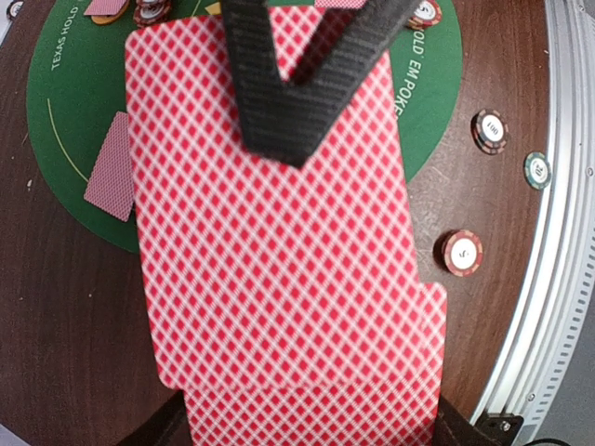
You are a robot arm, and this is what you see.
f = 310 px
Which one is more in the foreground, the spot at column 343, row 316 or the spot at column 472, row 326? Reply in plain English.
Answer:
That's the spot at column 343, row 316.
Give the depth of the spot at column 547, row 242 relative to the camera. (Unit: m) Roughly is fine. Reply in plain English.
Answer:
I'd say 0.26m.
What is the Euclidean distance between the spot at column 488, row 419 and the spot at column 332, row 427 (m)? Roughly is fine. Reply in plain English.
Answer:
I get 0.32m.
